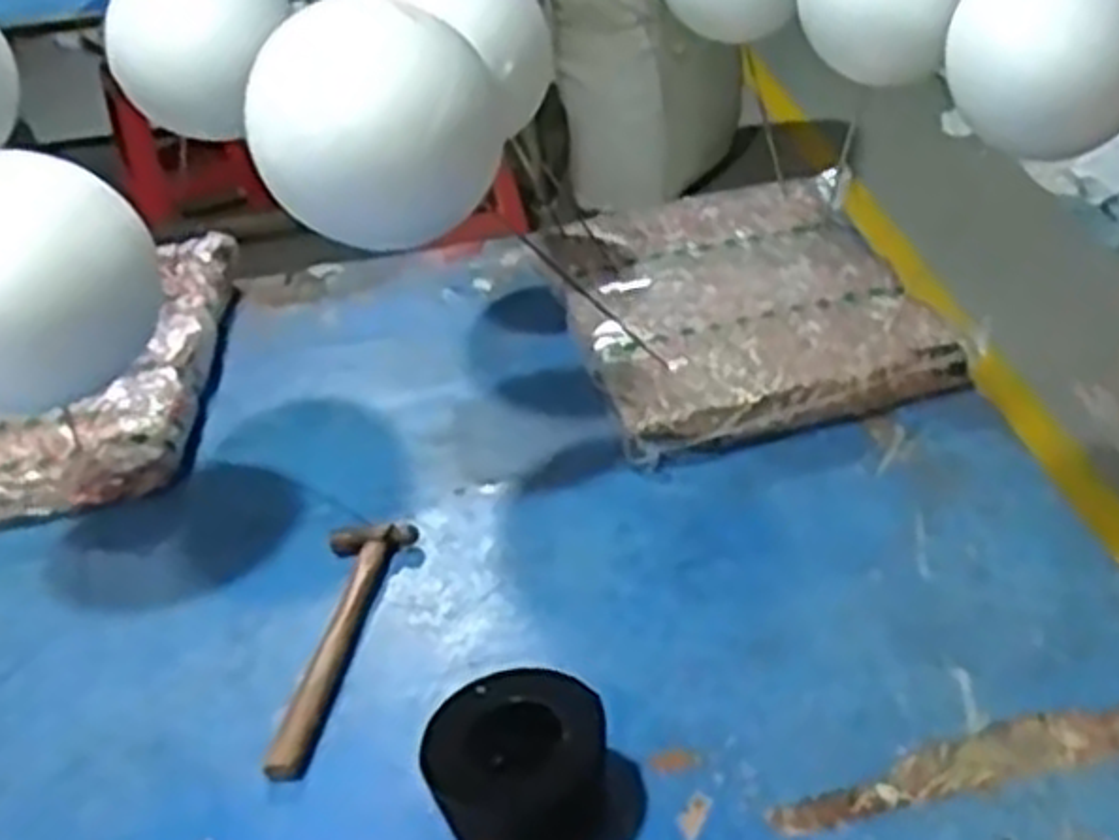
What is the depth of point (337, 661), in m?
0.980
